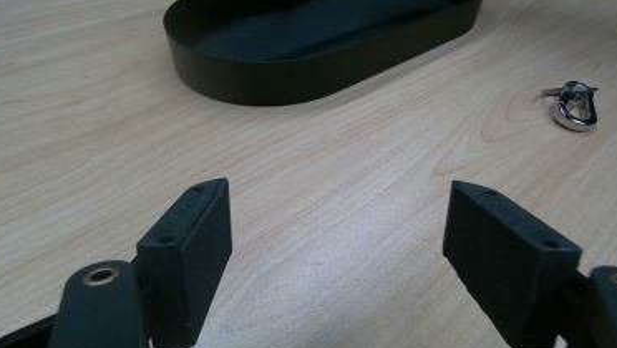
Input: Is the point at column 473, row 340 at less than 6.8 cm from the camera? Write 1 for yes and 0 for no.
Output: 0
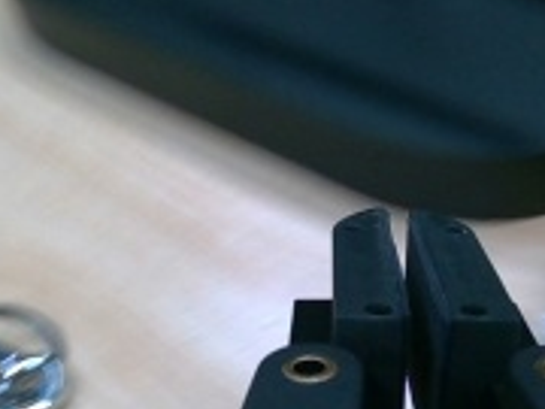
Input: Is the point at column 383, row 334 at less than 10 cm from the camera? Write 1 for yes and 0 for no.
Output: 1
